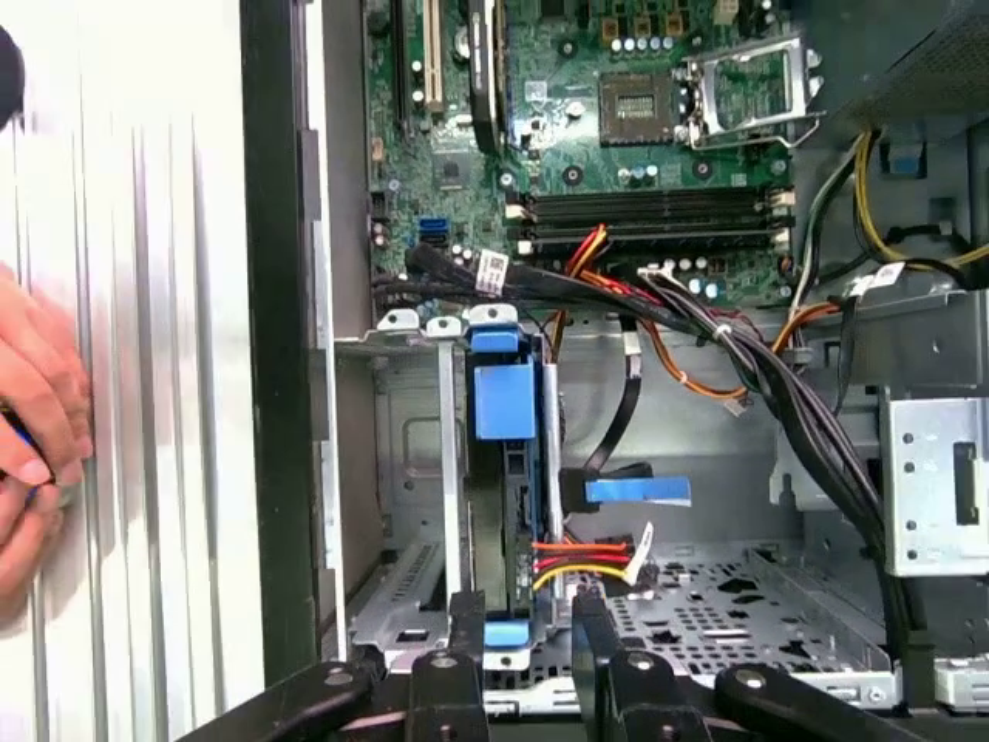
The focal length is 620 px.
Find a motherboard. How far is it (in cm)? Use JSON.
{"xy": [530, 119], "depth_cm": 35.8}
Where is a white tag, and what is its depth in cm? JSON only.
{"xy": [492, 266], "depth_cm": 28.4}
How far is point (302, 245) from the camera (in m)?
0.208
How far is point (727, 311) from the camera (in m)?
0.357
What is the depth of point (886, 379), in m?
0.266
